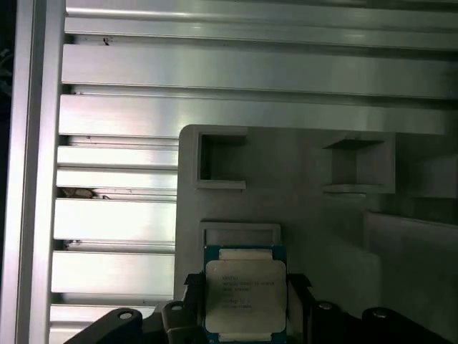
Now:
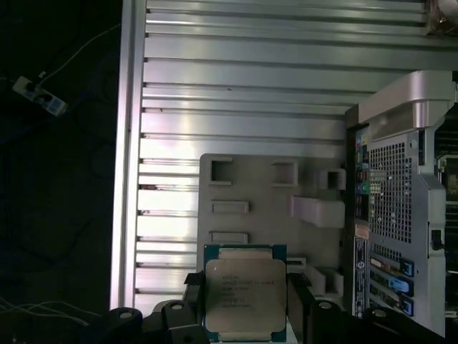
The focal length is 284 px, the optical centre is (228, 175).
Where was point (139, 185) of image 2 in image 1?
[58, 189]
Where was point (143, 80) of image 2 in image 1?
out of view
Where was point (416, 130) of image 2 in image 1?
out of view
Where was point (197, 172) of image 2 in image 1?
[175, 163]
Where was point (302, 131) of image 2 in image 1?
[384, 83]
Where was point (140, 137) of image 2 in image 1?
[61, 92]
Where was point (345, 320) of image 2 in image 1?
on the gripper
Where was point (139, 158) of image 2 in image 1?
[59, 135]
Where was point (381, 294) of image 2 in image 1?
out of view
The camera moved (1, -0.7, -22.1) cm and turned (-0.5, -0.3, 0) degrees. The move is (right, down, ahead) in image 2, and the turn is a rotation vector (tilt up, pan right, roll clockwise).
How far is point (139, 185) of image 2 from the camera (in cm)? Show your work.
Match in image 1: (58, 189)
Lens distortion: small
With the camera's turn undone = (58, 189) rotated by (0.5, 0.3, 0) degrees = (60, 186)
Parallax in x = 60 - 139 = -79 px
Pixels from centre = 60 - 228 = -168 px
Depth = (focal length × move right - pixels from centre × move ahead) / parallax = (284 × 1 - (-168) × (-22.1)) / (-79) = (284 - 3712.8) / (-79) = -3428.8 / (-79) = 43.4 cm
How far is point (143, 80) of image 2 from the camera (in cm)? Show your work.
Match in image 1: out of view, so can't triangulate
Depth ≈ 43.8 cm
